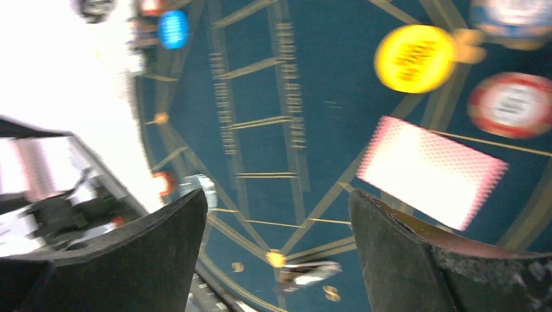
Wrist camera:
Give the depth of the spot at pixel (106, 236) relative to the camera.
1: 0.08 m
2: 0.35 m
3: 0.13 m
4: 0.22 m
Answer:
1
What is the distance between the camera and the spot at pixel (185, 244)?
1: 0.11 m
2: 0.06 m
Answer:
1
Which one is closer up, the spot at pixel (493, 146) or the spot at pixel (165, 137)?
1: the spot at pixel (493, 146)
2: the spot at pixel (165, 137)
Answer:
1
